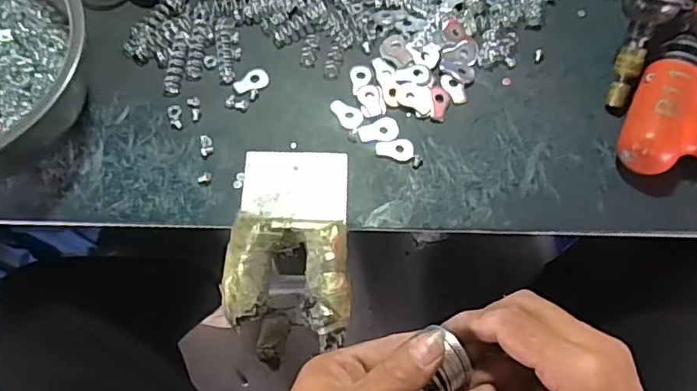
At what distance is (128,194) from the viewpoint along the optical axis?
39.8cm

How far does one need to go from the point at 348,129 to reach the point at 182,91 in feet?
0.43

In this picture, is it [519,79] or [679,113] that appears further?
[519,79]

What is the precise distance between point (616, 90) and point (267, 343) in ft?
1.14

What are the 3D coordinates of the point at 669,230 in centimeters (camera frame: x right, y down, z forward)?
(23.2, 2.5, 39.5)

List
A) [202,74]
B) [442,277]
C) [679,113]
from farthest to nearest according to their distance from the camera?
[442,277] → [202,74] → [679,113]

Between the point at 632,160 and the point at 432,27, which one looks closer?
the point at 632,160

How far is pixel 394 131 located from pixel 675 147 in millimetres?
199

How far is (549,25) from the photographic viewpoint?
459mm

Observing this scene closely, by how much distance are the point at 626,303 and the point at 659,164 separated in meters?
0.16

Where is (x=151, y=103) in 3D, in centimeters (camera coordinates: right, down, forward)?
(-15.1, -7.1, 42.7)

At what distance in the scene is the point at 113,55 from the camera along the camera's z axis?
445 mm

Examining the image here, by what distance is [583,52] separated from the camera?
1.484ft

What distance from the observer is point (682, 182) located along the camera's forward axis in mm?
407

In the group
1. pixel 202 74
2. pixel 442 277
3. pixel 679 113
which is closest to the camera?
pixel 679 113

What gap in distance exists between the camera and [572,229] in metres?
0.39

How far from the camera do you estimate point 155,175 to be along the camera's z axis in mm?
405

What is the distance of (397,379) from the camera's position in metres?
0.26

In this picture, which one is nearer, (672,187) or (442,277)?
(672,187)

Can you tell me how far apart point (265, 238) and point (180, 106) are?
139 mm

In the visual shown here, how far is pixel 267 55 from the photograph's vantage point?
1.458 ft

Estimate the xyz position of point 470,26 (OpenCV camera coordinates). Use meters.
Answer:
(0.100, -0.139, 0.452)

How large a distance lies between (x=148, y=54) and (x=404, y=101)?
205mm
